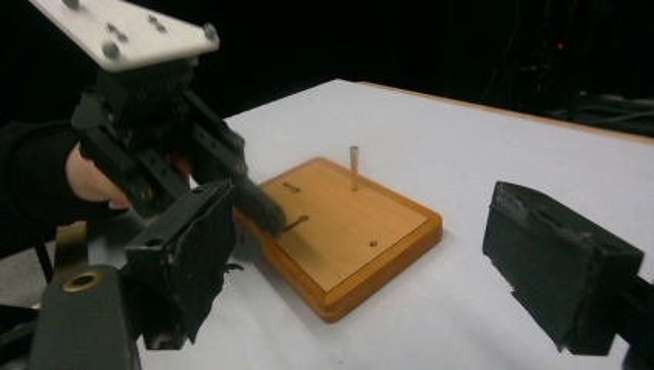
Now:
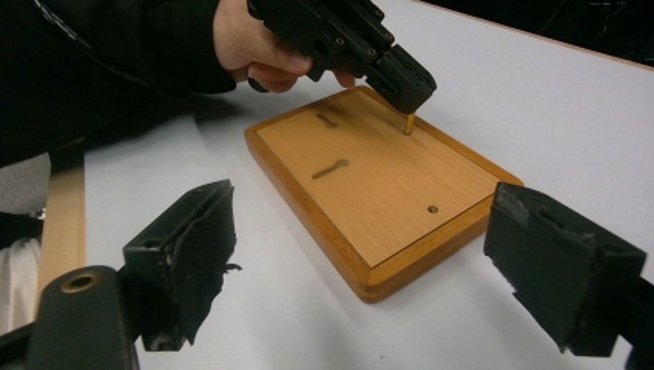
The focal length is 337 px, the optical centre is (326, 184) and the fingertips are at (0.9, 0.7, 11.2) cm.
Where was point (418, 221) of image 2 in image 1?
[362, 253]
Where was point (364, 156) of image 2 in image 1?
[321, 211]
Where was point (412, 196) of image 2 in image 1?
[357, 236]
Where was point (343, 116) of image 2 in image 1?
[304, 182]
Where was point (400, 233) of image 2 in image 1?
[348, 264]
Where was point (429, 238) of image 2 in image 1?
[370, 265]
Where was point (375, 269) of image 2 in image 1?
[330, 292]
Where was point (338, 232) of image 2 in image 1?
[301, 269]
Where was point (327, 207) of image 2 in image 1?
[292, 252]
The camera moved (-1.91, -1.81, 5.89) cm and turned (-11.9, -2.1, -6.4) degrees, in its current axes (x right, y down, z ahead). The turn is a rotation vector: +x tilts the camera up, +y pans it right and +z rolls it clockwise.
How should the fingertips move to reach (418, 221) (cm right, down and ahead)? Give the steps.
Match in image 1: (362, 253)
Lens distortion: small
With the camera's turn undone = (362, 253) rotated by (11.9, 2.1, 6.4) degrees = (370, 187)
Shift in x = 370 - 418 = -48 px
Pixels from centre = 370 - 326 = 44 px
Depth = (focal length * move right - pixels from centre * move ahead) / shift = (337 * (-1.91) - 44 * 5.89) / (-48) = (-643.67 - 259.16) / (-48) = -902.83 / (-48) = 18.8 cm
Right of the camera = (x - centre x) * depth / focal length = (418 - 326) * 18.8 / 337 = 5.1 cm
Down from the camera = (y - centre y) * depth / focal length = (221 - 184) * 18.8 / 337 = 2.1 cm
Offset = (right, down, depth) - fingertips = (5.1, 2.1, 18.8) - (0.9, 0.7, 11.2) = (4.2, 1.4, 7.6) cm
Between the fingers? no
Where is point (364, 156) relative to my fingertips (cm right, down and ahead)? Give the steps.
Match in image 1: (321, 211)
Lens distortion: small
With the camera's turn undone = (321, 211) rotated by (11.9, 2.1, 6.4) degrees = (334, 141)
Shift in x = 334 - 364 = -30 px
Pixels from centre = 334 - 326 = 8 px
Depth = (focal length * move right - pixels from centre * move ahead) / shift = (337 * (-1.91) - 8 * 5.89) / (-30) = (-643.67 - 47.12) / (-30) = -690.79 / (-30) = 23.0 cm
Right of the camera = (x - centre x) * depth / focal length = (364 - 326) * 23.0 / 337 = 2.6 cm
Down from the camera = (y - centre y) * depth / focal length = (156 - 184) * 23.0 / 337 = -1.9 cm
Offset = (right, down, depth) - fingertips = (2.6, -1.9, 23.0) - (0.9, 0.7, 11.2) = (1.7, -2.6, 11.8) cm
Between the fingers? no
